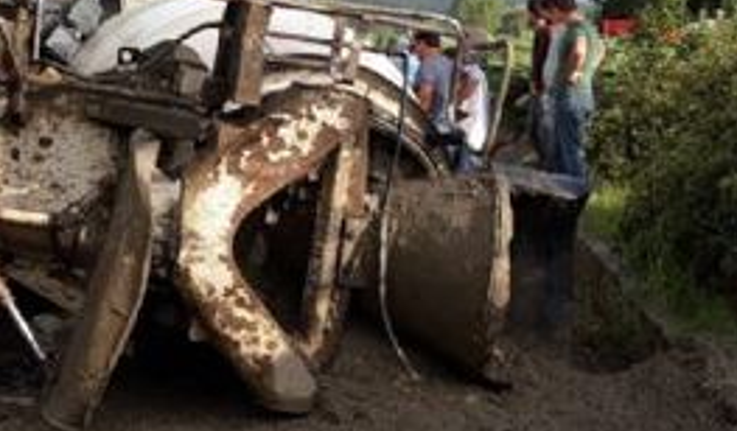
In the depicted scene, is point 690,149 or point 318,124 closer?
point 318,124

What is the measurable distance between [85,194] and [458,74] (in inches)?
88.5

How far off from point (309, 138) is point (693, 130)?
4.90m

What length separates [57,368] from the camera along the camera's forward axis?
6518 mm

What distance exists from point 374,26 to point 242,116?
1.30 m

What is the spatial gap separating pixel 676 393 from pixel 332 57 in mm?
2276

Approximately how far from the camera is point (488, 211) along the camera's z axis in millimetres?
7250

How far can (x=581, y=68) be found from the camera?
10312mm

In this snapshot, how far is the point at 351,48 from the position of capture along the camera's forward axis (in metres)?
7.27

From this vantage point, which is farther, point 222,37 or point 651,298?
point 651,298

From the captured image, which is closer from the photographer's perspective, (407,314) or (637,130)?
(407,314)

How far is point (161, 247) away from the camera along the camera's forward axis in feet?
21.3

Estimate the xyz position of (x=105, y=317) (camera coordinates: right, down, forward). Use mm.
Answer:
(-1005, 392, 6286)

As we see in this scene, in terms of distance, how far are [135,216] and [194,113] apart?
0.63 metres

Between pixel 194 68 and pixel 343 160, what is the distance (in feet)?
2.41

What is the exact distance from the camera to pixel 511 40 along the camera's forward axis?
331 inches

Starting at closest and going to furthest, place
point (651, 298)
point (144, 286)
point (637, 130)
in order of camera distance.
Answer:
1. point (144, 286)
2. point (651, 298)
3. point (637, 130)

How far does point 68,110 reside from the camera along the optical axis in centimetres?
685

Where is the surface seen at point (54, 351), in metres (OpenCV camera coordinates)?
(-1.31, 0.57, 6.88)

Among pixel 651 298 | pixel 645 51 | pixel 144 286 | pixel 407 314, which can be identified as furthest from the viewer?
pixel 645 51

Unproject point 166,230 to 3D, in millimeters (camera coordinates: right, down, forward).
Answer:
(-794, 61, 6493)

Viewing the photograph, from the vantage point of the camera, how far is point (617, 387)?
8060 millimetres

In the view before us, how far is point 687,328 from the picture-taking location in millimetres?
9003
